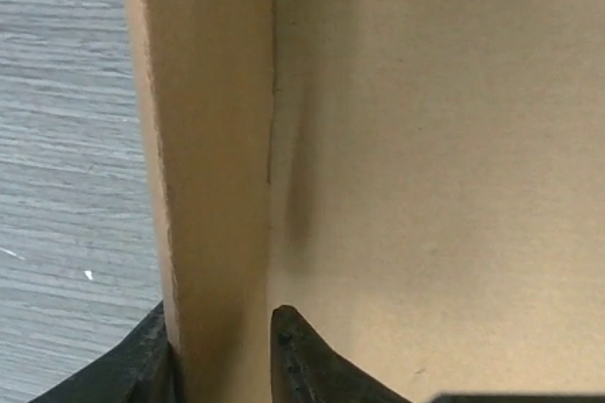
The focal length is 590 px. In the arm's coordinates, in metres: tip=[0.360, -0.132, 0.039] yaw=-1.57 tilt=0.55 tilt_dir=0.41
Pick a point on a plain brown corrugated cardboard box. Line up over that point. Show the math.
Plain brown corrugated cardboard box: at (478, 108)
Going straight down, the gripper lands at: (225, 317)
Error right in the picture: about 0.055 m
Error up in the picture: about 0.051 m
Picture right, in the arm's axes = (cos(yaw), sin(yaw)) = (cos(-1.57), sin(-1.57)) = (0.001, -1.000)
Picture up, in the arm's axes = (-sin(yaw), cos(yaw)) = (1.000, 0.001)
Move = error right * picture right + error up * picture up = 0.055 * (0.001, -1.000) + 0.051 * (1.000, 0.001) = (0.051, -0.055) m
New position = tip + move = (0.360, -0.132) + (0.051, -0.055) = (0.411, -0.187) m
Length of the move = sqrt(0.051^2 + (-0.055)^2) = 0.075 m
Lined up to begin with (within 0.02 m)? 0.075 >= 0.02, so no
